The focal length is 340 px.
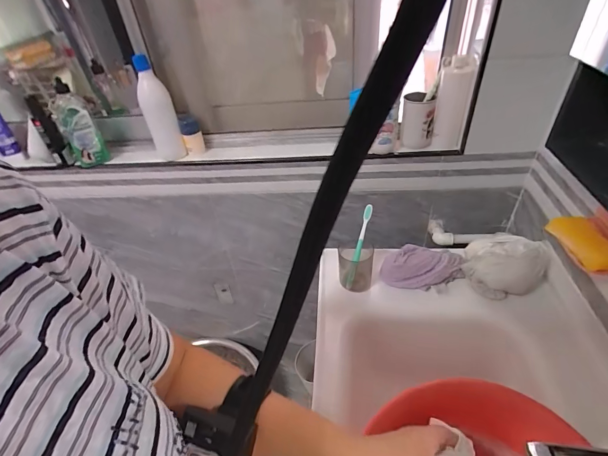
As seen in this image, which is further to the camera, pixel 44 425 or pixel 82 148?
pixel 82 148

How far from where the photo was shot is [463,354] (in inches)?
27.57

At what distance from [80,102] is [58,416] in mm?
907

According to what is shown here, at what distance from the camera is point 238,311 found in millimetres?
1331

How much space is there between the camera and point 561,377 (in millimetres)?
637

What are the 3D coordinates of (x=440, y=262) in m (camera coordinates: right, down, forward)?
(0.289, 0.074, 0.718)

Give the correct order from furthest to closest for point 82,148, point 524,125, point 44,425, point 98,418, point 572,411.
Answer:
point 82,148, point 524,125, point 572,411, point 98,418, point 44,425

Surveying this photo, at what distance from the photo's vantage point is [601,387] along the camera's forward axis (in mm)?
599

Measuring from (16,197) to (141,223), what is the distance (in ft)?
3.046

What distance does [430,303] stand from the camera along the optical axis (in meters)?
0.716

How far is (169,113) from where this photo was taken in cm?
88.0

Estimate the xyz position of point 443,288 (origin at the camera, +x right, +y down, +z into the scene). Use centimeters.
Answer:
(30.1, 13.1, 73.0)

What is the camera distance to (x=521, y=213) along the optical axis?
0.942m

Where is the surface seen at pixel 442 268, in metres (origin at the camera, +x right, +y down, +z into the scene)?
(0.289, 0.085, 0.709)

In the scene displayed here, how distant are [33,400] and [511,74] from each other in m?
0.930

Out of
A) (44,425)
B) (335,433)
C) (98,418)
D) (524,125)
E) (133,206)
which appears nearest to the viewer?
(44,425)

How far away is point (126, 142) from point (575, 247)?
3.693 ft

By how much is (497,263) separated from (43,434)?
731 mm

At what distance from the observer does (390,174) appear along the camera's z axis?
918mm

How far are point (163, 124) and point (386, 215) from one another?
2.166 feet

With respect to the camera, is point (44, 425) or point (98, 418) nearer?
point (44, 425)

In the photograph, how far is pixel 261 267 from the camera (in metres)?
1.188

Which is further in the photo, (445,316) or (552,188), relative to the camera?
(552,188)
